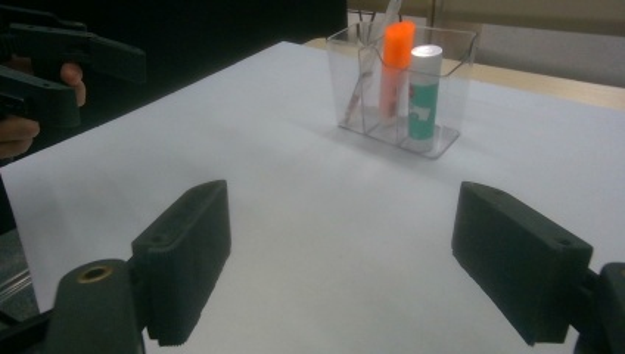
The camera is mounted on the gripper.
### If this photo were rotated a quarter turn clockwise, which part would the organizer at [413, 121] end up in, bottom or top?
Bottom.

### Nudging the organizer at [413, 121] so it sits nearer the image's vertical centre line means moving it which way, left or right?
Left.

